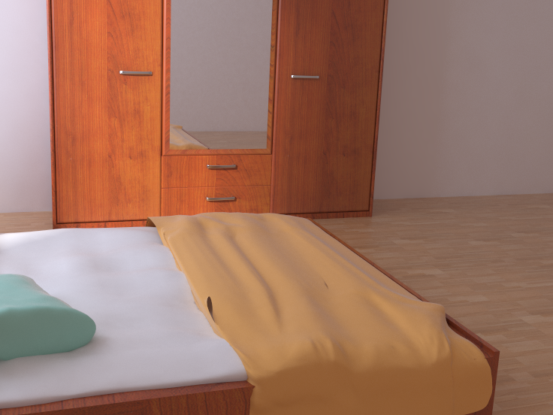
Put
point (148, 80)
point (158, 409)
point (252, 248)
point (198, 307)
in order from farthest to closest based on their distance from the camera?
point (148, 80), point (252, 248), point (198, 307), point (158, 409)

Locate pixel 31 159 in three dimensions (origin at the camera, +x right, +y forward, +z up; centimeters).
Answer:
(-152, 409, 30)

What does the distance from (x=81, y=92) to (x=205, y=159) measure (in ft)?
2.66

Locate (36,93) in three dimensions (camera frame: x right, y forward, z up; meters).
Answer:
(-1.46, 4.01, 0.69)

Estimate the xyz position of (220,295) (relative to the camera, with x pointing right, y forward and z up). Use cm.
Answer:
(-17, 204, -27)

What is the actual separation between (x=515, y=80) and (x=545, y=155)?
0.69m

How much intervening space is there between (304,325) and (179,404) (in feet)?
1.39

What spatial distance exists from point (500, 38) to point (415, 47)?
0.70 metres

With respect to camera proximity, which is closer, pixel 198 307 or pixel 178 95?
pixel 198 307

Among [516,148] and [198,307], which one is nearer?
[198,307]

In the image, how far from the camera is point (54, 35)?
11.6 feet

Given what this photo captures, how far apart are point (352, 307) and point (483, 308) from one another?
1.15 metres

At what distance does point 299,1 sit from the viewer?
392 centimetres

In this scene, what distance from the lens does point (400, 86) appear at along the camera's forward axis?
4.78m

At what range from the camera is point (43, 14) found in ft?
12.8

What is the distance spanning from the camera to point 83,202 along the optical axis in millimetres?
3804

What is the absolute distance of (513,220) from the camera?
4501 mm

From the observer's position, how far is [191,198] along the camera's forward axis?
4.01 m

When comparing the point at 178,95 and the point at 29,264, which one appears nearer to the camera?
the point at 29,264

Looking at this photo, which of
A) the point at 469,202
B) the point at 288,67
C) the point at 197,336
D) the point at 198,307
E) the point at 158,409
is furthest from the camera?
the point at 469,202

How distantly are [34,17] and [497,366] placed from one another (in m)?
3.28

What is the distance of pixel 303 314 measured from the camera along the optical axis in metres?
1.91

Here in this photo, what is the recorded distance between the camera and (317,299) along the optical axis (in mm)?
2077
